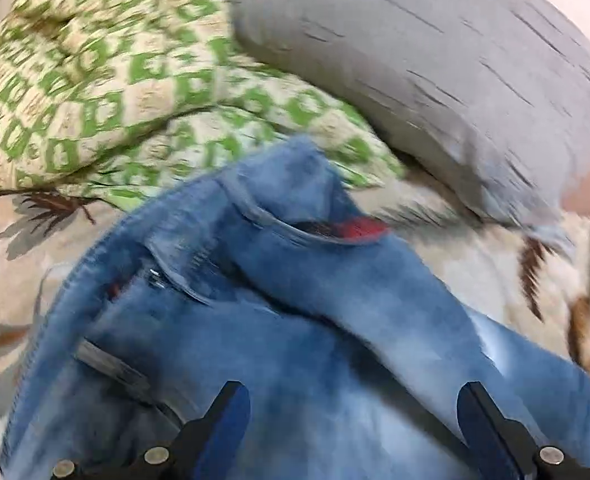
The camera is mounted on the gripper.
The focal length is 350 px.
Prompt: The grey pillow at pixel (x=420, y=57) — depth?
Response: Around 0.321 m.

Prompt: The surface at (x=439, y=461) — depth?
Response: Around 0.177 m.

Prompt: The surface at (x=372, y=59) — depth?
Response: Around 0.330 m.

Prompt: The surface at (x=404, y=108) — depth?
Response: Around 0.343 m.

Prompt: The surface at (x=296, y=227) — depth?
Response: Around 0.242 m.

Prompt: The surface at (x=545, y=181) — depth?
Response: Around 0.327 m.

